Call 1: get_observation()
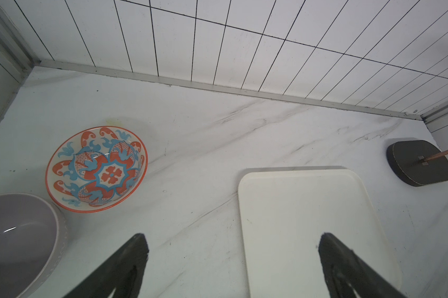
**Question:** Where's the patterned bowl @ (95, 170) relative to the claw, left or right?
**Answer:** left

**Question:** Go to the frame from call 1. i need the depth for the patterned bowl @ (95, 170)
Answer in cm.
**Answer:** ~28.0 cm

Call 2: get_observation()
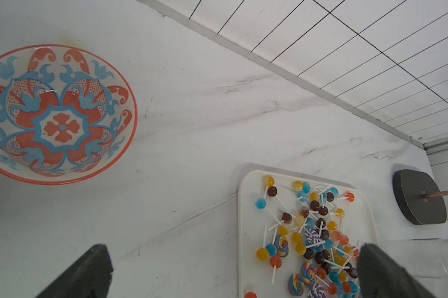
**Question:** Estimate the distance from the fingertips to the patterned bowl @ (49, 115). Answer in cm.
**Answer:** ~23.0 cm

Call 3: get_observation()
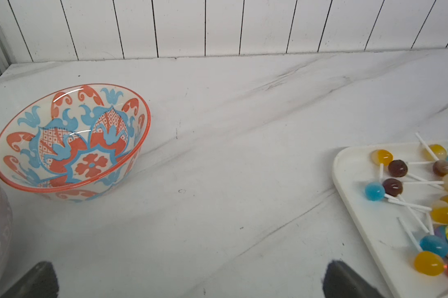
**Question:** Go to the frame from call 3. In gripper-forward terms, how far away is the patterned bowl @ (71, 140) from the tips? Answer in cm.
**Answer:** ~15.9 cm

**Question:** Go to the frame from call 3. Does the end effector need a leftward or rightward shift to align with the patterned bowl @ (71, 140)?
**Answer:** left

